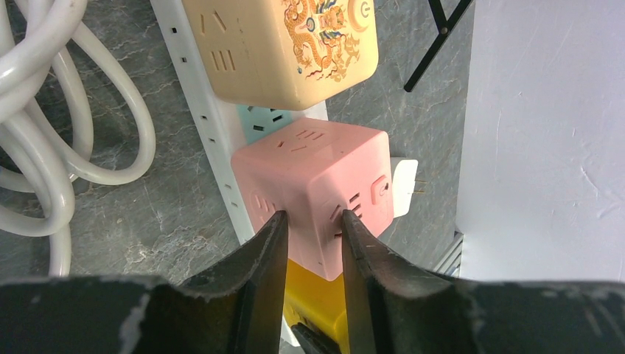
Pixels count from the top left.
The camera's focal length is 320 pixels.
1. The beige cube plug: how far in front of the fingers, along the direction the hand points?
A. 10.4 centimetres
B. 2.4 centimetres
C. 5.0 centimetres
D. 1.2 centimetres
B. 2.4 centimetres
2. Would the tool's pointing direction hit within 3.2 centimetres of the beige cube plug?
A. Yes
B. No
B. No
